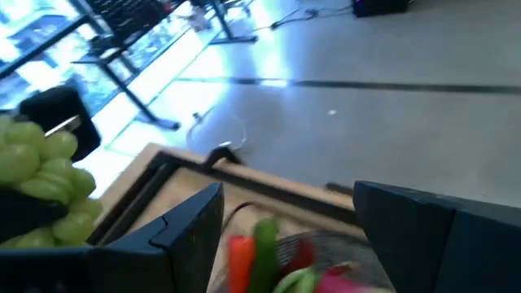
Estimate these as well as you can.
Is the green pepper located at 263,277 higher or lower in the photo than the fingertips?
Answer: lower
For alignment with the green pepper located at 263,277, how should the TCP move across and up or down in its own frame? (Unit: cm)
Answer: left by 1.4 centimetres, down by 17.7 centimetres
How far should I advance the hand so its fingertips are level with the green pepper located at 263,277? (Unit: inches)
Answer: 4.8 inches
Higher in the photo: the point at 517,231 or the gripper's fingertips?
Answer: the gripper's fingertips
